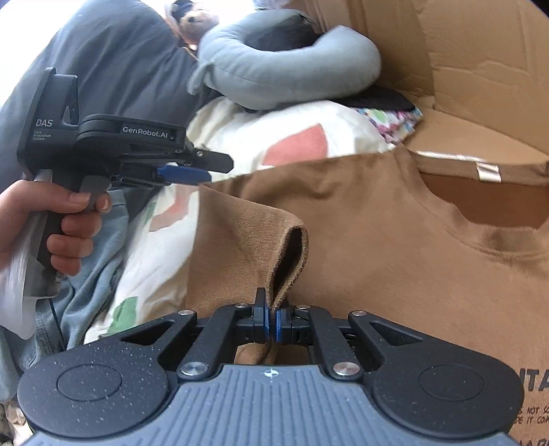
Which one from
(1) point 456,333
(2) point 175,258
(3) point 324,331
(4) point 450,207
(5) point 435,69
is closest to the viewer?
(3) point 324,331

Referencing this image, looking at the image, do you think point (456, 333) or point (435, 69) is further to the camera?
point (435, 69)

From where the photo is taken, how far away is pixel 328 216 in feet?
0.757

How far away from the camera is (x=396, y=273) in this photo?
0.568 feet

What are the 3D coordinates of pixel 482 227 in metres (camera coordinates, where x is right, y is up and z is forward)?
(0.164, -0.002, 0.156)

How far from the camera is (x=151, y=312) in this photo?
0.747ft

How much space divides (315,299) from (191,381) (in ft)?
0.471

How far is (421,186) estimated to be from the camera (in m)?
0.213

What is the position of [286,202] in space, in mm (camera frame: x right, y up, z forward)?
(11, 20, 251)

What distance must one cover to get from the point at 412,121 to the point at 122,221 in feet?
1.600

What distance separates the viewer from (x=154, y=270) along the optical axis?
27.7cm

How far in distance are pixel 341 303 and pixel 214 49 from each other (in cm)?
37.6

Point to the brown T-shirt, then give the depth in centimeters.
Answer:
[397, 247], 18.6 centimeters

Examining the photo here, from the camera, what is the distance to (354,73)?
0.977 ft

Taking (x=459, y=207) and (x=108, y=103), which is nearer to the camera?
(x=459, y=207)

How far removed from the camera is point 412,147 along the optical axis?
0.320 meters

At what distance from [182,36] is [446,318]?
2.032ft

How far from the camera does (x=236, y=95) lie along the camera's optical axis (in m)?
0.331

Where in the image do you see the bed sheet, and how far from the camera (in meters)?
[248,136], 0.316 meters
